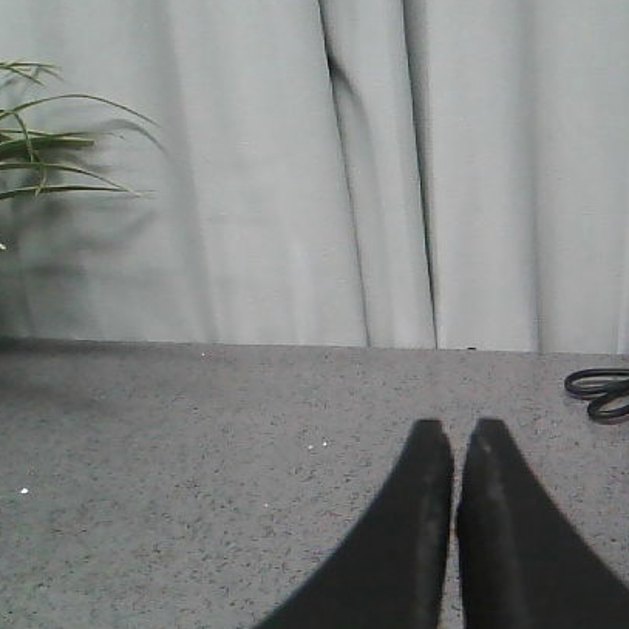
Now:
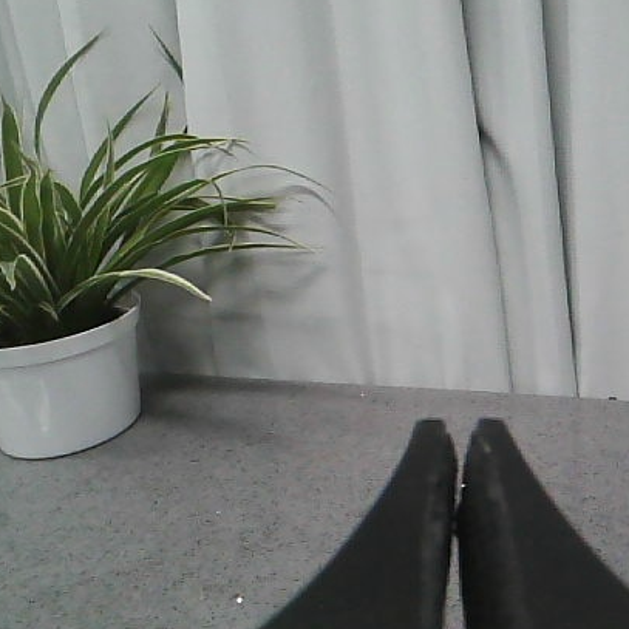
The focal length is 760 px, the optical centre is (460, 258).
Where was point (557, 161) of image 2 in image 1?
[413, 98]
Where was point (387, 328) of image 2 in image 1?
[230, 280]
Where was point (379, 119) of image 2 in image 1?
[213, 46]
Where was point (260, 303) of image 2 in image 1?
[80, 254]
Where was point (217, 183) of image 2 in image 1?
[19, 114]
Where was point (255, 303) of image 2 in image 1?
[75, 254]
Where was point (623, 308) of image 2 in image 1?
[482, 255]
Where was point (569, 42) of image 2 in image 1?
out of view
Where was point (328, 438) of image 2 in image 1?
[161, 402]
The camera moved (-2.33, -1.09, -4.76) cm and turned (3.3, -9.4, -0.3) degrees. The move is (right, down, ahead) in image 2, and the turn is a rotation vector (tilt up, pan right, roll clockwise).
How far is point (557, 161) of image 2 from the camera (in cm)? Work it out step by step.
Match in image 1: (413, 98)
Lens distortion: small
With the camera's turn undone = (413, 98) rotated by (-3.3, 9.4, 0.3) degrees = (539, 143)
Shift in x = 539 - 557 = -18 px
Pixels from centre = 539 - 460 = 79 px
Depth = (focal length × move right - pixels from centre × move ahead) / shift = (760 × (-2.33) - 79 × (-4.76)) / (-18) = (-1770.8 - (-376.04)) / (-18) = -1394.76 / (-18) = 77.5 cm
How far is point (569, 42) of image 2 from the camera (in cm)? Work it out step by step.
Match in image 1: out of view, so can't triangulate
Estimated depth ≈ 72.8 cm
